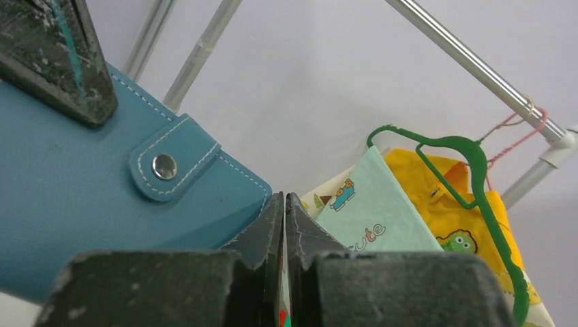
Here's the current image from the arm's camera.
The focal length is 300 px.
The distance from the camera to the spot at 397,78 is 59.6 centimetres.
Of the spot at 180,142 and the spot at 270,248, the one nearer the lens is the spot at 270,248.
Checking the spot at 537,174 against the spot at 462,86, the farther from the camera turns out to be the spot at 462,86.
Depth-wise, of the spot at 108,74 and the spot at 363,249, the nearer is the spot at 108,74.
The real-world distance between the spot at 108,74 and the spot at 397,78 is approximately 59.0 centimetres.
